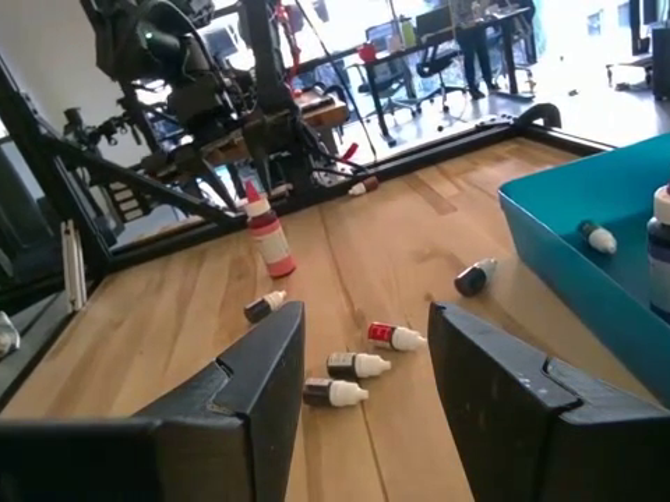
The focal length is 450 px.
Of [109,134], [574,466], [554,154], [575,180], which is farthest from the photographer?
[109,134]

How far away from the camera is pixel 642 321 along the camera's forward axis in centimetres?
23.4

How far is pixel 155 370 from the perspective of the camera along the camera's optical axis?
1.463 feet

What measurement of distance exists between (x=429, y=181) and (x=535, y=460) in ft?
2.124

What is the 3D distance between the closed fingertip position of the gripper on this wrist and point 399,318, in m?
0.297

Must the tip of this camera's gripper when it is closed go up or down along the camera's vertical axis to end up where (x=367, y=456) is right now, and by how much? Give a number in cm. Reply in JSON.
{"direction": "down", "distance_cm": 10.9}

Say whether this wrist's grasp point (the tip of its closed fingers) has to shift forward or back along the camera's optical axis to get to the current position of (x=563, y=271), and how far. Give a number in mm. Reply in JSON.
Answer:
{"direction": "forward", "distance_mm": 216}

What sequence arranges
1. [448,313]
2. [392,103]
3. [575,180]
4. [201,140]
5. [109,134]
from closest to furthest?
[448,313] → [575,180] → [201,140] → [109,134] → [392,103]

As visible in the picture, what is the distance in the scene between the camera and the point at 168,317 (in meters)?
0.545

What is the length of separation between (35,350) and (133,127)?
216.4 centimetres

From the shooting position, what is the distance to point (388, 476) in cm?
26.5

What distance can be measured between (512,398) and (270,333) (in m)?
0.044

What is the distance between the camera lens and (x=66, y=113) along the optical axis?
1.813 metres

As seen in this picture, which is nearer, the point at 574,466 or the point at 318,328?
the point at 574,466

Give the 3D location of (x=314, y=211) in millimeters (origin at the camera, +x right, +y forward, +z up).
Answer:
(-32, 729, 64)

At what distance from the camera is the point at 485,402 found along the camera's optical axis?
77mm

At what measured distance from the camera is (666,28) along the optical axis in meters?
3.174

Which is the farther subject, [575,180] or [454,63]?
[454,63]

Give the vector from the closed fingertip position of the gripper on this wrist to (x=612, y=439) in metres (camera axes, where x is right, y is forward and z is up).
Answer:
(0.019, -0.061, -0.002)

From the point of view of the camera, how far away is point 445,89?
4.657 m

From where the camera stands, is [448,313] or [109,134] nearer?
[448,313]

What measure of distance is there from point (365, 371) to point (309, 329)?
10.3 cm

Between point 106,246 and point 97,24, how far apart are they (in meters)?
0.399

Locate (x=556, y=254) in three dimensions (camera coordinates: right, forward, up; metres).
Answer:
(0.158, 0.323, -0.002)

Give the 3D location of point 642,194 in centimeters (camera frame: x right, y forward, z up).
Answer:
(28.8, 42.2, 5.3)

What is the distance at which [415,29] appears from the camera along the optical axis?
434.2 cm

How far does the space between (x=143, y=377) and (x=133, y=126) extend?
233.2cm
